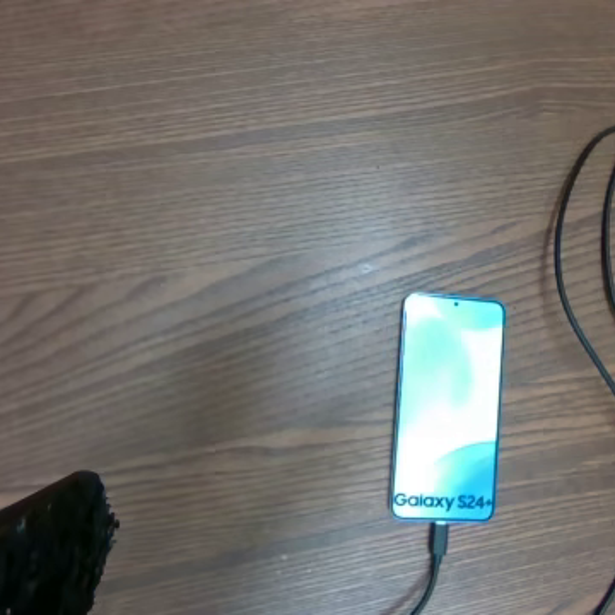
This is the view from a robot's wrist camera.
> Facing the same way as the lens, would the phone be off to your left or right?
Right.
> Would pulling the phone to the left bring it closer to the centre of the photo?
Yes.
